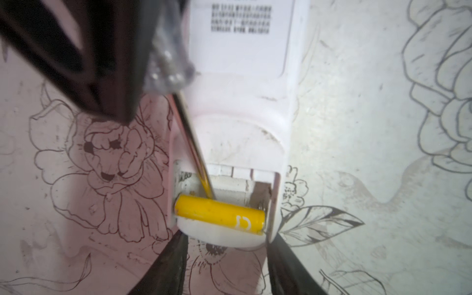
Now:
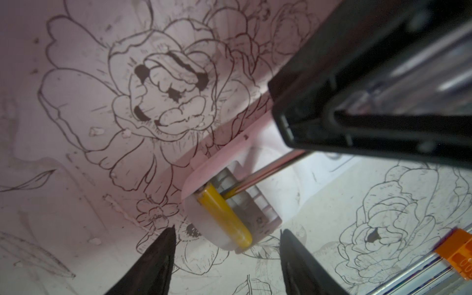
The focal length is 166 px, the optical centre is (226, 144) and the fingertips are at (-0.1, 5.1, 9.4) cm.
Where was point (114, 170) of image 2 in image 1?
[120, 230]
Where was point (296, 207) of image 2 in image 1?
[277, 146]
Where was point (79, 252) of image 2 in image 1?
out of view
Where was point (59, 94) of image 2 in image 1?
[62, 199]
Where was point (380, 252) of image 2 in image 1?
out of view
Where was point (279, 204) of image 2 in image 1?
[254, 159]
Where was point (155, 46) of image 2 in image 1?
[83, 124]
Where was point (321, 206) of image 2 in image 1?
[343, 131]
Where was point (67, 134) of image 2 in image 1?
[80, 223]
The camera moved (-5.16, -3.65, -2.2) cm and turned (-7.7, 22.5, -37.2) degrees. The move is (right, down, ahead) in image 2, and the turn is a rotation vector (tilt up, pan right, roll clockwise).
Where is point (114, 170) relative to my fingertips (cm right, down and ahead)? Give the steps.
Match in image 1: (120, 230)
Lens distortion: small
With the camera's turn undone = (120, 230) rotated by (7.7, -22.5, 37.2) degrees = (-47, 96)
Shift in x = -47 − 114 = -161 px
Pixels from centre = -47 − 226 = -273 px
Depth = (focal length × move right − pixels from centre × move ahead) / shift = (166 × (-5.16) − (-273) × (-2.2)) / (-161) = (-856.56 − 600.6) / (-161) = -1457.16 / (-161) = 9.1 cm
Right of the camera = (x − centre x) × depth / focal length = (114 − 226) × 9.1 / 166 = -6.1 cm
Down from the camera = (y − centre y) × depth / focal length = (170 − 144) × 9.1 / 166 = 1.4 cm
From the fingertips = (right, down, depth) − fingertips = (-6.1, 1.4, 9.1) − (-0.1, 5.1, 9.4) = (-6.0, -3.7, -0.3) cm
If I closed now, would that point be between the fingertips? no
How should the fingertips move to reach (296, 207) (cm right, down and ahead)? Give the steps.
Match in image 1: (277, 146)
Lens distortion: small
With the camera's turn undone = (277, 146) rotated by (7.7, -22.5, 37.2) degrees = (210, 134)
Shift in x = 210 − 296 = -86 px
Pixels from centre = 210 − 226 = -16 px
Depth = (focal length × move right − pixels from centre × move ahead) / shift = (166 × (-5.16) − (-16) × (-2.2)) / (-86) = (-856.56 − 35.2) / (-86) = -891.76 / (-86) = 10.4 cm
Right of the camera ≈ 4.4 cm
Down from the camera ≈ 3.7 cm
From the fingertips = (right, down, depth) − fingertips = (4.4, 3.7, 10.4) − (-0.1, 5.1, 9.4) = (4.5, -1.4, 1.0) cm
If I closed now, would that point be between the fingertips? maybe
